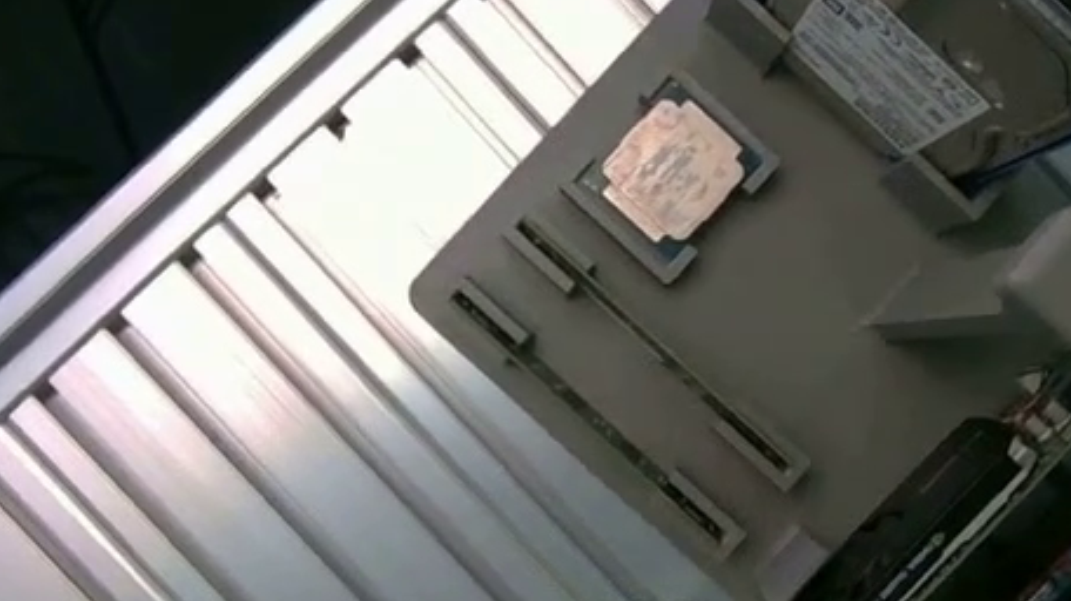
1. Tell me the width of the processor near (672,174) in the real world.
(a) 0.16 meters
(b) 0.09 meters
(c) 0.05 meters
c
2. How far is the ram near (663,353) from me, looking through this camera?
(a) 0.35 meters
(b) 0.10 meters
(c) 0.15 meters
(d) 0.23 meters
a
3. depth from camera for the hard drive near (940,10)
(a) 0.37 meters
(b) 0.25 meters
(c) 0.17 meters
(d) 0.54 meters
b
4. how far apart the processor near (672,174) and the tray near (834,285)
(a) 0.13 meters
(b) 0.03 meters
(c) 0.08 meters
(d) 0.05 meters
c
